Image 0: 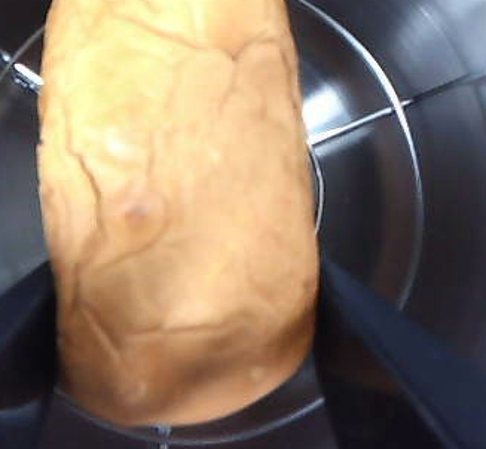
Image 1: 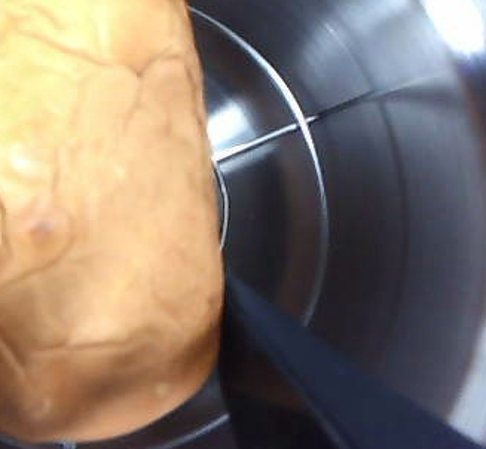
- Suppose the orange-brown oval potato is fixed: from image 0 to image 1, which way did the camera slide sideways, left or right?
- Right.
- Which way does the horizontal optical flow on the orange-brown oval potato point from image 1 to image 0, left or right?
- Right.
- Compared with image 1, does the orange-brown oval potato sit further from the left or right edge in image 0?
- Left.
